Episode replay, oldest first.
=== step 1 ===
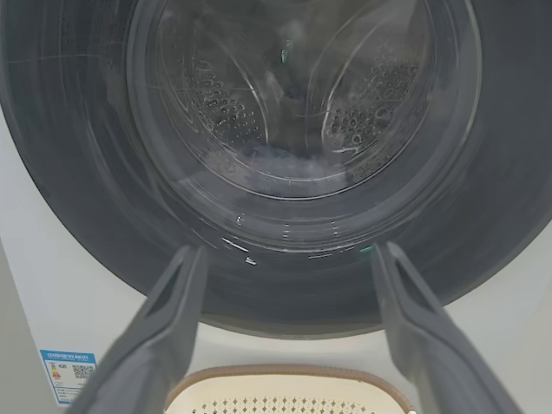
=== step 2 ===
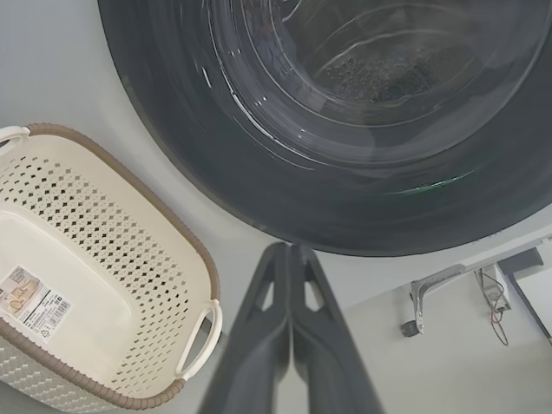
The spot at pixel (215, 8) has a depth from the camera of 406 mm.
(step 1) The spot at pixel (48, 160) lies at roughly 365 mm from the camera.
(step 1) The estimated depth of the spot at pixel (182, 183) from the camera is 418 mm.
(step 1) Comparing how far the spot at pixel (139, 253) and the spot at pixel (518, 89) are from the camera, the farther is the spot at pixel (139, 253).
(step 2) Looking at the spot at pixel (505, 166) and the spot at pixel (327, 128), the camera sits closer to the spot at pixel (505, 166).
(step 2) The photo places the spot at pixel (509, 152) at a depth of 382 mm.
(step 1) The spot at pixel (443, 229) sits 379 mm from the camera.
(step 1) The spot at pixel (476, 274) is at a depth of 372 mm.
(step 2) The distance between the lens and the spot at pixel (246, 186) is 463 mm.
